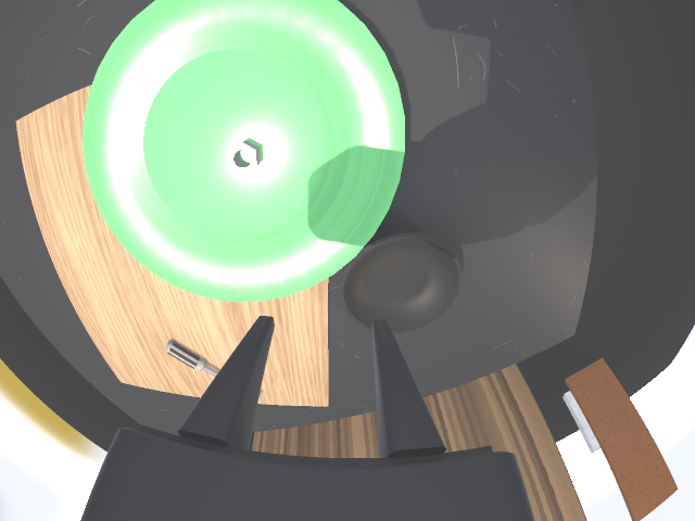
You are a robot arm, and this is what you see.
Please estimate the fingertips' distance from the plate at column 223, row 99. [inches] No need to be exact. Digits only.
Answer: 6
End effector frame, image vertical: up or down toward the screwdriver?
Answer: down
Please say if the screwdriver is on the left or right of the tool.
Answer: left
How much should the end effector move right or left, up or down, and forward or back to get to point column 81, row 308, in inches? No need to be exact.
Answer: 13 left, 3 down and 3 forward
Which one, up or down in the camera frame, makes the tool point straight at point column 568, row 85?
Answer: up
